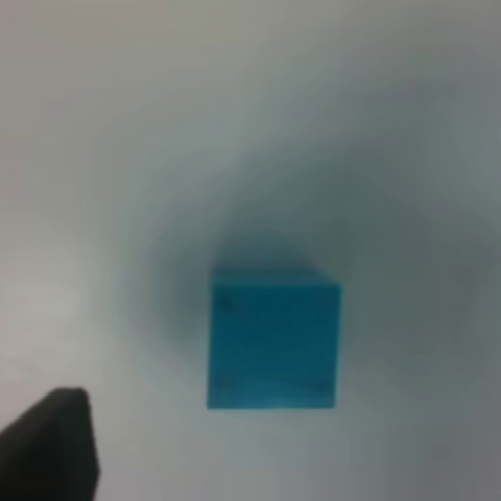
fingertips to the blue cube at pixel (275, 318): 68 mm
